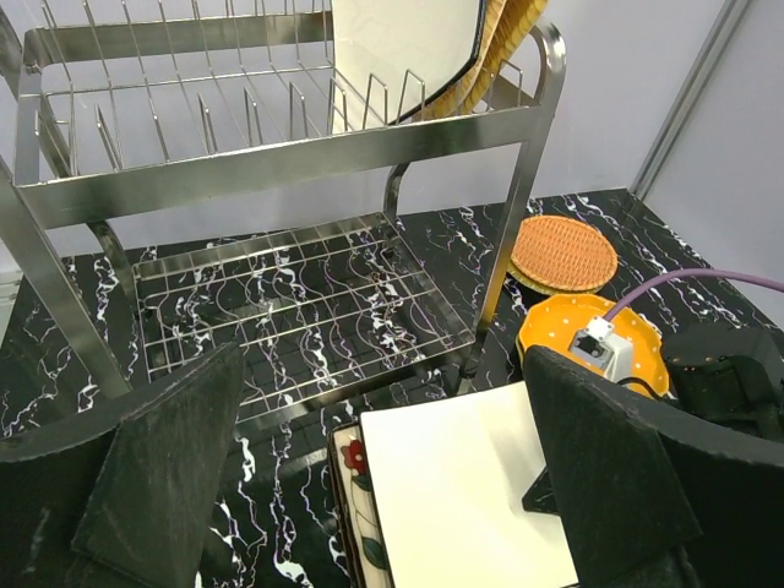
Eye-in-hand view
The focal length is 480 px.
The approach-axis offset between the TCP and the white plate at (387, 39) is 0.336 meters.
